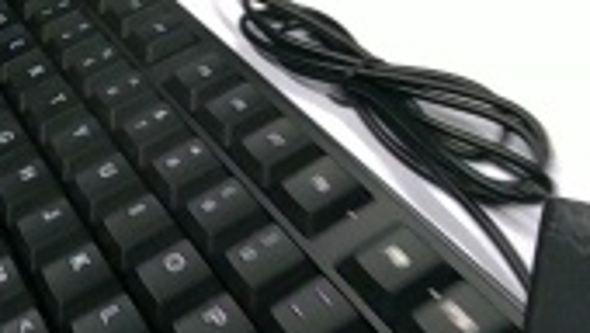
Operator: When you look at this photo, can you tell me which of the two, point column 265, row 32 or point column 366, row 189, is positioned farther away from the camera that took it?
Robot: point column 265, row 32
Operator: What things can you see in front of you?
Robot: A black keyboard, a bundled black cable and part of a dark object at the right edge, on a white surface.
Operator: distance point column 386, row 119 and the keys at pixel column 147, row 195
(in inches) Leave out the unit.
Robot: 2.9
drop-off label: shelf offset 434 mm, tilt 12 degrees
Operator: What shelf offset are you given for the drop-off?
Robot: 434 mm
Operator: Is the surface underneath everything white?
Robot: Yes, it is white.
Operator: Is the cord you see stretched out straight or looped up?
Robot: Looped up in a bundle.
